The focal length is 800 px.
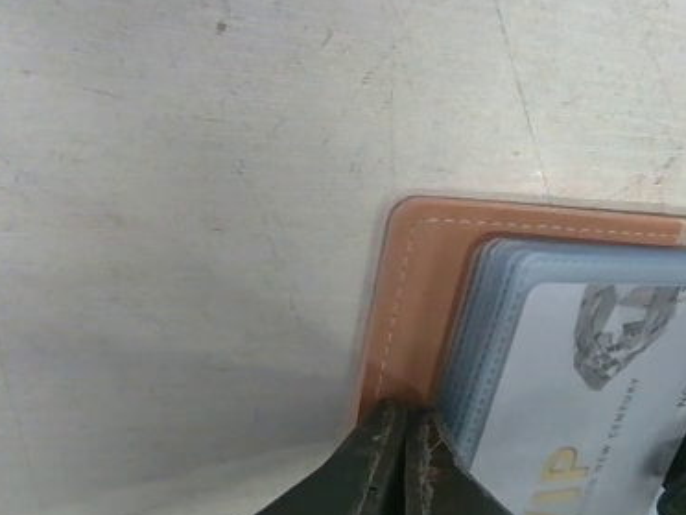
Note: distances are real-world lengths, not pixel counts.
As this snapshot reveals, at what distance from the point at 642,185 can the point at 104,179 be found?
9.4 centimetres

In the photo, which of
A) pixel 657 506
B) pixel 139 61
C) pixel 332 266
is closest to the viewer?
pixel 139 61

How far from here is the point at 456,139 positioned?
13.1cm

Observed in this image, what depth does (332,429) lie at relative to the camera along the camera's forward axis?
5.88 inches

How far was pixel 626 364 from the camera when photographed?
0.147 metres

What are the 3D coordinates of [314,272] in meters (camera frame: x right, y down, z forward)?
(-0.004, 0.003, 0.134)

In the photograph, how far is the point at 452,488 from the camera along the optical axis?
0.096m

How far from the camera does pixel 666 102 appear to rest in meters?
0.140

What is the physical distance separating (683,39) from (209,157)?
0.271ft

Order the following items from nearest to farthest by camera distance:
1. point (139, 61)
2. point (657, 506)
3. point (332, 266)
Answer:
point (139, 61)
point (332, 266)
point (657, 506)

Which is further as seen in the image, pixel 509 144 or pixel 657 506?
pixel 657 506

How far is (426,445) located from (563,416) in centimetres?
4.6

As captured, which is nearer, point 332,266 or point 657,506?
point 332,266

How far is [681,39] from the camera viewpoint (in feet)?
0.444

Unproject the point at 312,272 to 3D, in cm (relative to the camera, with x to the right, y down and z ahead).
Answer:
(-0.5, 0.3, 13.4)

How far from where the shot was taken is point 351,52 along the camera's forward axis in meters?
0.120

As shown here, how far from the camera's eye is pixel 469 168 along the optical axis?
0.440 ft

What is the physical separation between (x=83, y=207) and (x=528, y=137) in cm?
7.1

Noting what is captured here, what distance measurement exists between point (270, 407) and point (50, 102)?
62 mm

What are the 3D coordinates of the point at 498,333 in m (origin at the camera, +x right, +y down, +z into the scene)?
(0.027, 0.013, 0.136)

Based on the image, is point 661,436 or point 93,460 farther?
point 661,436

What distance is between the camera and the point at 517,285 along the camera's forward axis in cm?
13.3

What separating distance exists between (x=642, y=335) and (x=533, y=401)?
24 mm
